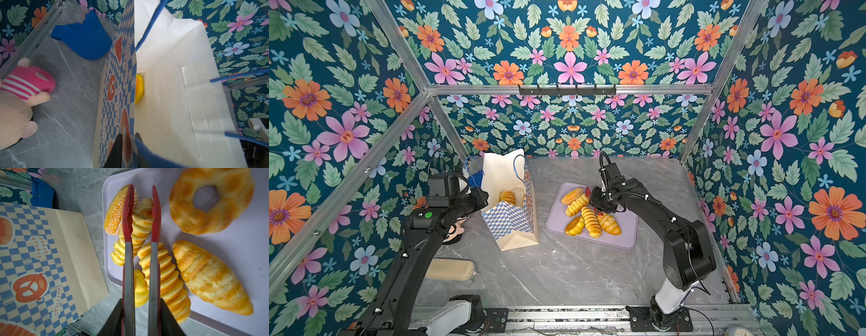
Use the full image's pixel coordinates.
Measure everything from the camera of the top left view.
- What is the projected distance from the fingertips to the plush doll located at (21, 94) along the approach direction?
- 12.1 centimeters
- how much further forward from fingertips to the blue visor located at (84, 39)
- 30.9 centimeters
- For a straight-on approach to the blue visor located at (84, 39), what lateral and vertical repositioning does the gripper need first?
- left: 15.4 centimeters and up: 7.3 centimeters
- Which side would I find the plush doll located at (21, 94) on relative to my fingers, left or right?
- left
